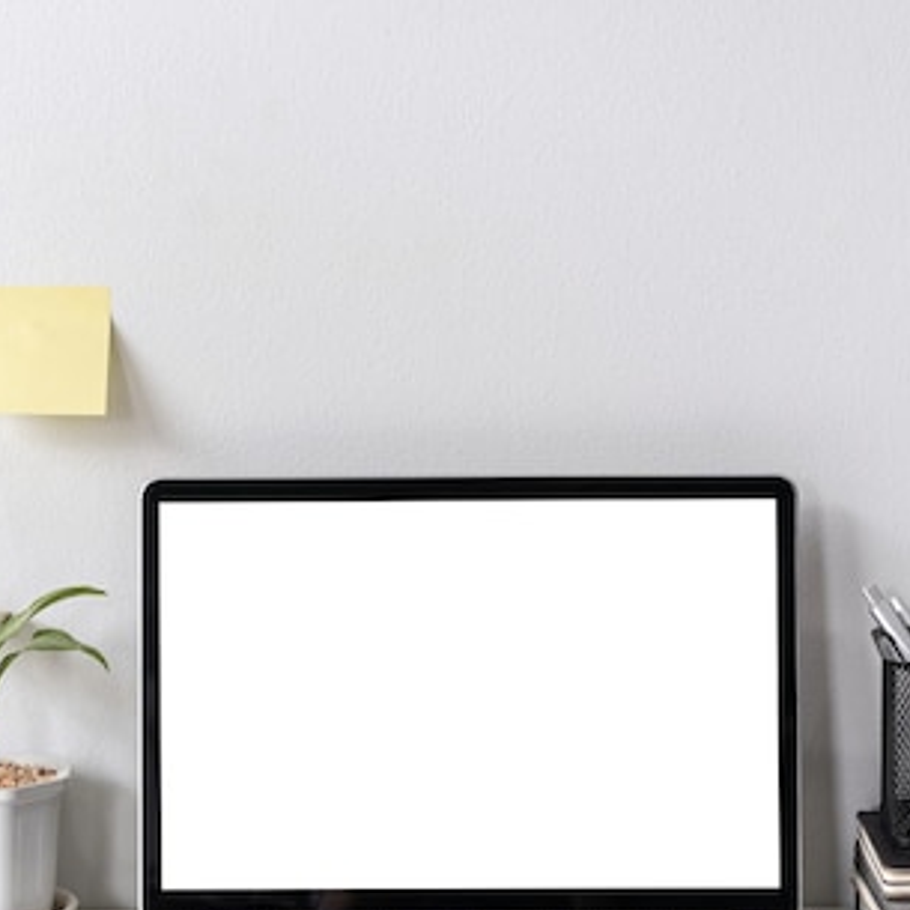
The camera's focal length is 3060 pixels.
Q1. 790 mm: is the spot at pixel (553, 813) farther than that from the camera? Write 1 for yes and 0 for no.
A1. 1

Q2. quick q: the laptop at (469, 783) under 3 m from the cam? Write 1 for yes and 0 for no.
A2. 1

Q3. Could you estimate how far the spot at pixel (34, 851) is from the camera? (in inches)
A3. Approx. 58.3 in

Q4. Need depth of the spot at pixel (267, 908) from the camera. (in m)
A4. Approx. 1.467 m

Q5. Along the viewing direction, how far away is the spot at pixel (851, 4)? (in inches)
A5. Approx. 58.6 in

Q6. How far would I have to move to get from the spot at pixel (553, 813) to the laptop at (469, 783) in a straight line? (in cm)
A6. Approx. 4.3 cm

